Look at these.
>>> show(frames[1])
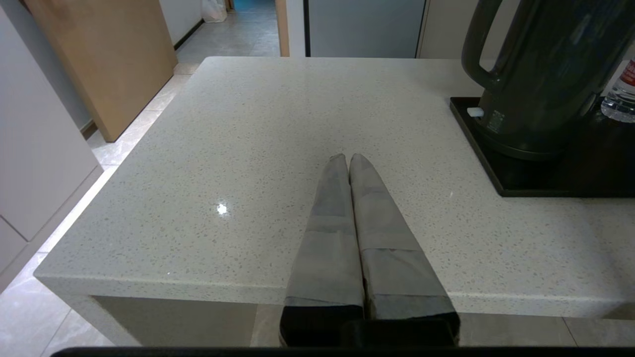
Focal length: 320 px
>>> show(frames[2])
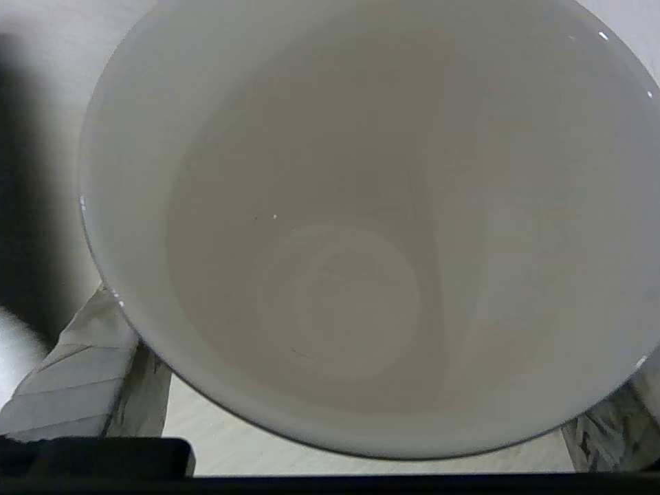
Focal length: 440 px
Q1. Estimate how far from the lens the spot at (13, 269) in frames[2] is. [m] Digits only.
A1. 0.161

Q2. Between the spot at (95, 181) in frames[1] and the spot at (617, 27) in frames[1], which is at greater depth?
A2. spot at (95, 181) in frames[1]

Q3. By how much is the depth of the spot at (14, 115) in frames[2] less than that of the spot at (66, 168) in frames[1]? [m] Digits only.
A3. 1.165

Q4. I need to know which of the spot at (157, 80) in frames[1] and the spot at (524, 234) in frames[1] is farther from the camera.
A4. spot at (157, 80) in frames[1]

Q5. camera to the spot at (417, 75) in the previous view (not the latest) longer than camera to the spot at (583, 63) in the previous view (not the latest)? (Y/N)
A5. Y

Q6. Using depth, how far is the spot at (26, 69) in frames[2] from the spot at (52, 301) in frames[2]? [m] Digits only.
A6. 0.108

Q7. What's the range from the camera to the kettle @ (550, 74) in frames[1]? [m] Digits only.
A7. 0.376

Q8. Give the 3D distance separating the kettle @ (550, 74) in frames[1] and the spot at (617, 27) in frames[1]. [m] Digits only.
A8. 0.067

